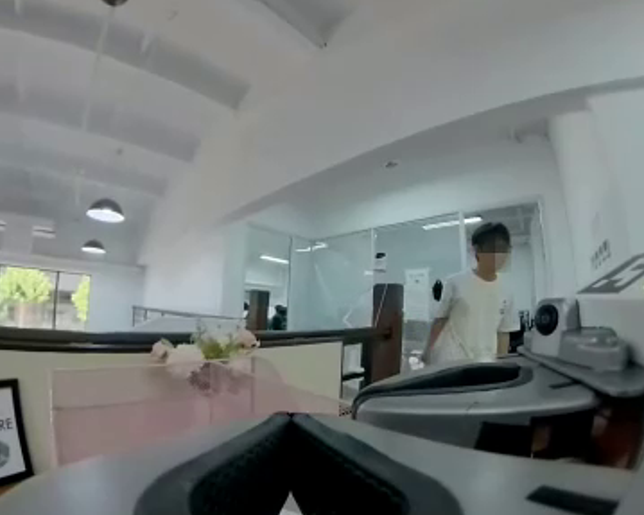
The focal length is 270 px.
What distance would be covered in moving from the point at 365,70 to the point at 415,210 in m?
2.00

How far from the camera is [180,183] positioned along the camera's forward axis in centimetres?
418.6

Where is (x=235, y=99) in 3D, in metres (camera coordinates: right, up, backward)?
(-1.040, 2.022, -3.094)

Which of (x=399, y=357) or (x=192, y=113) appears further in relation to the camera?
(x=192, y=113)

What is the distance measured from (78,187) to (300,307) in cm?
456.3

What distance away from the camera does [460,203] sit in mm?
3174

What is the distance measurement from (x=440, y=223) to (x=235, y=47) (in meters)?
3.10

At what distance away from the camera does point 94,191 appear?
392.7cm

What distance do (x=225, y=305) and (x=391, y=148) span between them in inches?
99.01

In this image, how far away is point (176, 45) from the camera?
2176 mm

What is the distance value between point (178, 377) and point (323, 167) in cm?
192.9

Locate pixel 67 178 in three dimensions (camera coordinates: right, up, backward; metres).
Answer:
(-4.317, 1.476, -3.447)

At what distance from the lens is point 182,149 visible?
12.478 ft

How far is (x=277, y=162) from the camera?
245.6 cm

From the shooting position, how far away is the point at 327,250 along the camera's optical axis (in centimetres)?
453.2

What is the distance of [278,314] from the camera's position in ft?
13.61

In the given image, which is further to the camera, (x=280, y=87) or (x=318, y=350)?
(x=280, y=87)

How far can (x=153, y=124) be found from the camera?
319.0cm

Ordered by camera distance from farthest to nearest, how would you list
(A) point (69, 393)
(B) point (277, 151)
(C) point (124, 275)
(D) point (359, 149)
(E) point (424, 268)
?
(C) point (124, 275) → (E) point (424, 268) → (B) point (277, 151) → (D) point (359, 149) → (A) point (69, 393)

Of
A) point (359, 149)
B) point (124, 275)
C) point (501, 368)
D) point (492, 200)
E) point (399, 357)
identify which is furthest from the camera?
point (124, 275)

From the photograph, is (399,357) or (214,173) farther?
(214,173)

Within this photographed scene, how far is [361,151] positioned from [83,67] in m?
3.17

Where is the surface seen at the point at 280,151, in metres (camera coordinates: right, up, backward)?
(-0.370, 0.995, -2.446)
